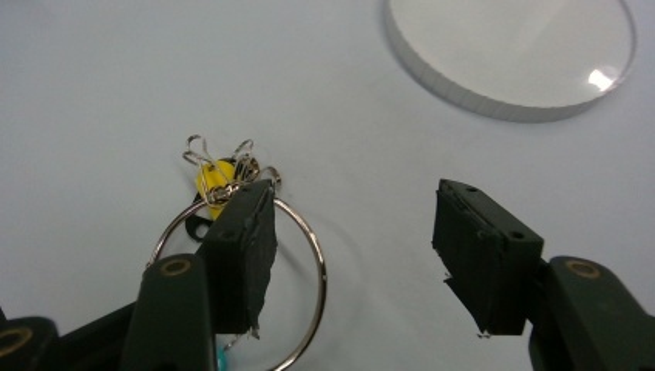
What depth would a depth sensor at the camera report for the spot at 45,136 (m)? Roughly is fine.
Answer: 0.19 m
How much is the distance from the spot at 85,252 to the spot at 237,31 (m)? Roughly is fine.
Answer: 0.16 m
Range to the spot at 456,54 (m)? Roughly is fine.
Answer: 0.21 m
